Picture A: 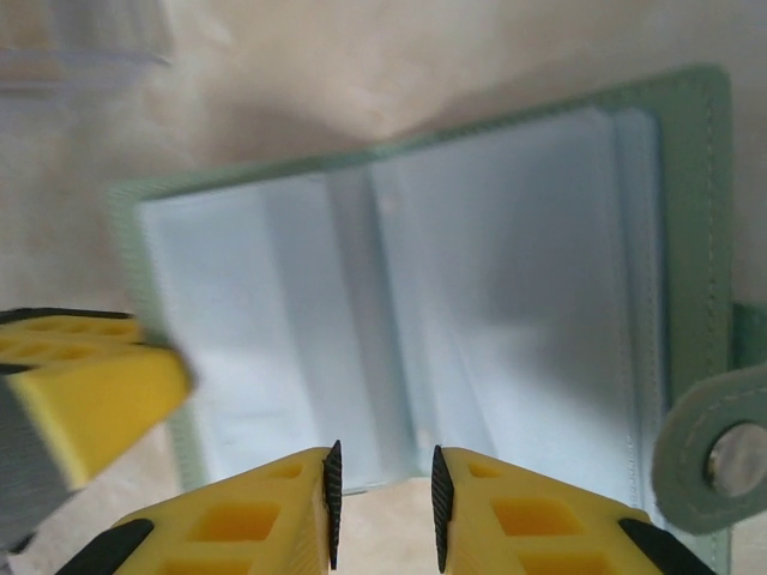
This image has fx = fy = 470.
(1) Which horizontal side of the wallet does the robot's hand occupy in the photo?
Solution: Left
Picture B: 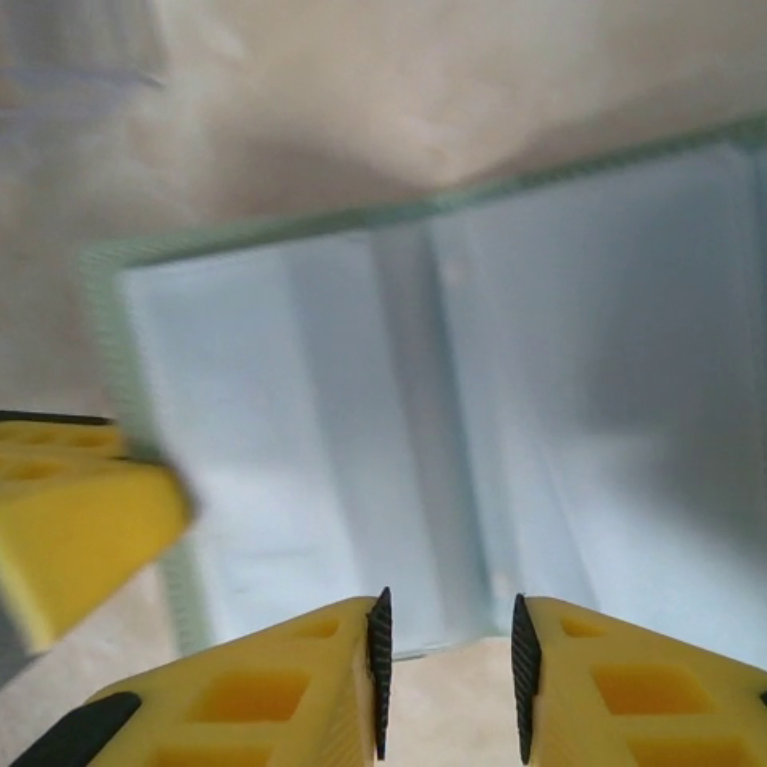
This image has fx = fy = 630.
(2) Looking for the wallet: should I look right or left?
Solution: Right
